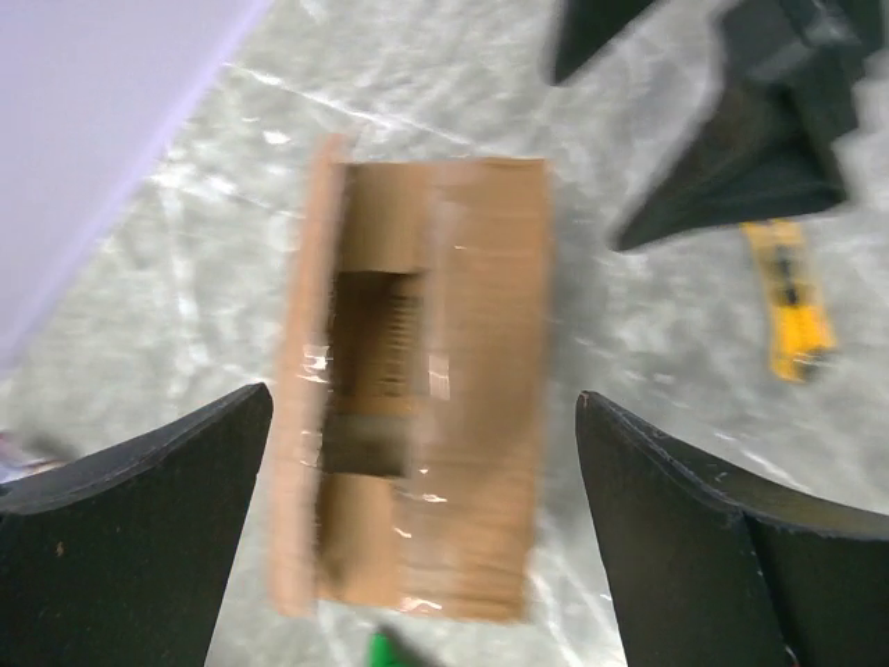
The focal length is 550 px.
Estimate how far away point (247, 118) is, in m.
0.465
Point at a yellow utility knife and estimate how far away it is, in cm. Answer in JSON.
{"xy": [803, 341], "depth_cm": 33.2}
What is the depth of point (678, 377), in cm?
35.1
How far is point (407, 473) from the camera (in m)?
0.235
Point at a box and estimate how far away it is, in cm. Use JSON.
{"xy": [384, 306], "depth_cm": 28.6}
